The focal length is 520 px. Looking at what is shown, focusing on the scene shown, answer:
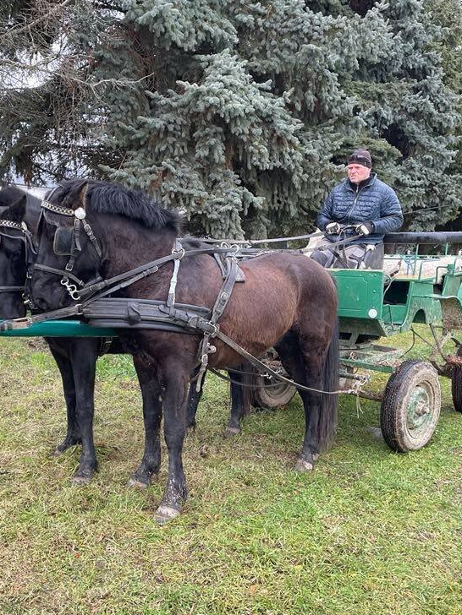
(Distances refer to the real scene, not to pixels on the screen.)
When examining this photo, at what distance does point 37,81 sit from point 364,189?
16.6ft

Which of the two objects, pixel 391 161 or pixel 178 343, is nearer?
pixel 178 343

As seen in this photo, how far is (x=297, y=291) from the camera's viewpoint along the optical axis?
4.17 meters

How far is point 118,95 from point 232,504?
20.1 ft

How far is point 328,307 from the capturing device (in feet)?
14.2

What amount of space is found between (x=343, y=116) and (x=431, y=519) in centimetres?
749

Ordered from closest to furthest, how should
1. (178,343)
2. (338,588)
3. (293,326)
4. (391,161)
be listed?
(338,588)
(178,343)
(293,326)
(391,161)

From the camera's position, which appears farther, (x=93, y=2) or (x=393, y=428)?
(x=93, y=2)

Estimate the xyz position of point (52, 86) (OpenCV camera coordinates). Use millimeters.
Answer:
(-2566, -3171, 7242)

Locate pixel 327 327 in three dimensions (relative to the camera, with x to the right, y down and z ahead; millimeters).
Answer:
(797, 165, 4338)

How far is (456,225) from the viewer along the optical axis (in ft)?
48.1

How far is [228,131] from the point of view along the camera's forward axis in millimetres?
7760

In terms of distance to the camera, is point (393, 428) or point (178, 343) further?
point (393, 428)

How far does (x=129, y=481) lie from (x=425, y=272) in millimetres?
3383

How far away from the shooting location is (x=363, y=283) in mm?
4540

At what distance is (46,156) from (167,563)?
304 inches

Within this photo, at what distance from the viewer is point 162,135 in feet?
24.4

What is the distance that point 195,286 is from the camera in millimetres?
3525

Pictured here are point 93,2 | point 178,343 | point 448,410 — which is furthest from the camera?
point 93,2

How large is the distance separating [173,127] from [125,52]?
1.41m

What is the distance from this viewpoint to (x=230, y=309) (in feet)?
12.0

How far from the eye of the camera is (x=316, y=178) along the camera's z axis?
8.69 meters

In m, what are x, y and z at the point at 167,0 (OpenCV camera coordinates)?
(-0.88, -4.22, 6.99)
